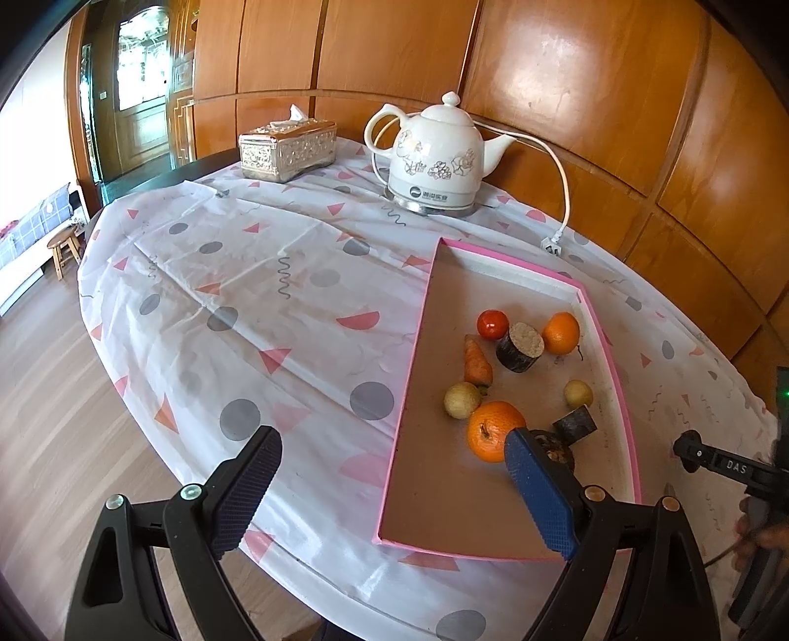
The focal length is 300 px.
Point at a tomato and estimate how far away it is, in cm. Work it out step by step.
Location: (491, 323)
Edge pixels: (492, 309), (492, 339)
Apparent size = 339 - 309 = 30 px
Actual size ≈ 2.6 cm
Distance = focal length · actual size / apparent size = 300 · 2.6 / 30 = 26.0 cm
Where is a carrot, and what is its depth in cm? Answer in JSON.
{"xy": [478, 373], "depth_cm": 21.0}
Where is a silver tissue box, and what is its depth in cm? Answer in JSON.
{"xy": [283, 150], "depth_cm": 41.5}
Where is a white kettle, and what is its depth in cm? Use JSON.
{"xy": [439, 157], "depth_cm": 35.8}
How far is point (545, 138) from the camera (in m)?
0.38
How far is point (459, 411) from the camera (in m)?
0.19
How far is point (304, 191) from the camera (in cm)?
42.0
